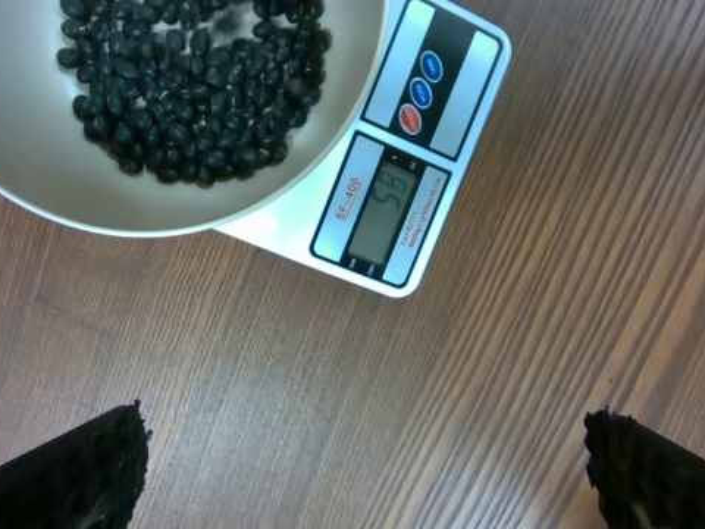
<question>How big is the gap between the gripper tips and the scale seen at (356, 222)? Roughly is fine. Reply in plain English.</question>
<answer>That's about 0.17 meters.</answer>
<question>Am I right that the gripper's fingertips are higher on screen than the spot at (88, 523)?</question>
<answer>Yes.</answer>
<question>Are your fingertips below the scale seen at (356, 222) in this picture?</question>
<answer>Yes.</answer>
